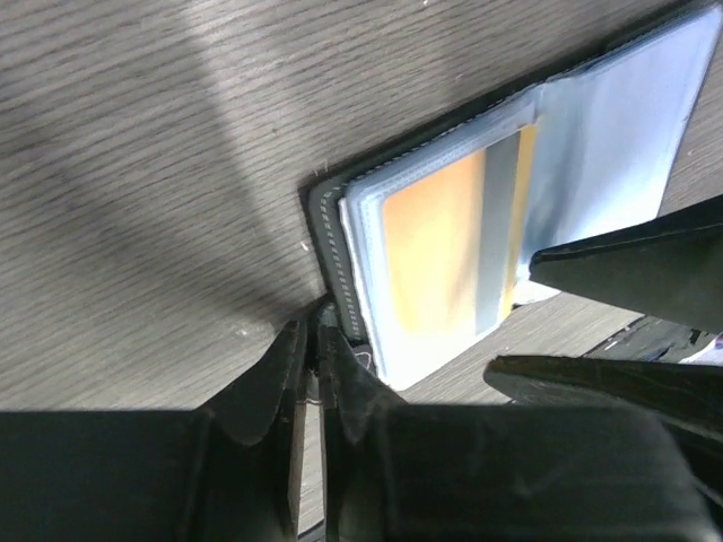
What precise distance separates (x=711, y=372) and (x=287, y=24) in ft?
0.406

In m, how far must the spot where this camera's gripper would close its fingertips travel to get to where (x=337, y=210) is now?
0.041

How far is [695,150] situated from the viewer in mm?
227

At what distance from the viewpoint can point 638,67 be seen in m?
0.159

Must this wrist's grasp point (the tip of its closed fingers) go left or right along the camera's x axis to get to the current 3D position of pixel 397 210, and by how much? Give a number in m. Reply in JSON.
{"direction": "right", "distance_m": 0.026}

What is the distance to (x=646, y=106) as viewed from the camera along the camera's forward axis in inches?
6.75

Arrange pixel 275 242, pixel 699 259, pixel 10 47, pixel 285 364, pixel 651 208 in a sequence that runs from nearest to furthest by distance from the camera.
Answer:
pixel 10 47 → pixel 285 364 → pixel 275 242 → pixel 699 259 → pixel 651 208

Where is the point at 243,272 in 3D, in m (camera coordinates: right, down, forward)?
(-0.032, 0.000, 0.131)

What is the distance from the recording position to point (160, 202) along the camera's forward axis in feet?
0.351

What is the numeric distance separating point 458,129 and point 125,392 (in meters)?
0.118

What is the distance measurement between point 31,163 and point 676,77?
0.630ft

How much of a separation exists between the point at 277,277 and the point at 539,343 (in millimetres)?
172

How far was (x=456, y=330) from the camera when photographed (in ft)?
0.607

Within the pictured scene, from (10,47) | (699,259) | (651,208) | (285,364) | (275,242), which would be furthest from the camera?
(651,208)

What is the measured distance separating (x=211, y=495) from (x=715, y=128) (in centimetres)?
26.2

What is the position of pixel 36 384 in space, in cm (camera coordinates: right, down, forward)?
(-8.2, 2.9, 11.6)

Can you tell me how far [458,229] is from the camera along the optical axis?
0.151 m

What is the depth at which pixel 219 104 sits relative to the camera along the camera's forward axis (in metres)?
0.102

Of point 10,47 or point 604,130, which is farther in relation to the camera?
point 604,130

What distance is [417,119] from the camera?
0.133 meters

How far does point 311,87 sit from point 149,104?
0.119 feet

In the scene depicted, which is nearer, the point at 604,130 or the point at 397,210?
the point at 397,210

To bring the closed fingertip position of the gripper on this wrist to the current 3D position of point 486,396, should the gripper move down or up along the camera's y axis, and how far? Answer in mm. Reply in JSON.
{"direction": "down", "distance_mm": 48}

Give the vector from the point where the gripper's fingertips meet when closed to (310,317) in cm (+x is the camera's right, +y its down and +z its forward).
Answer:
(0.0, -0.4, 0.7)

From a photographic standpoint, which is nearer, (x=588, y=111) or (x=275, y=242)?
(x=275, y=242)

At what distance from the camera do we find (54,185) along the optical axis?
0.305 feet

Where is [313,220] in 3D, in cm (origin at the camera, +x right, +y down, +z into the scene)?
(-1.3, -1.4, 13.2)
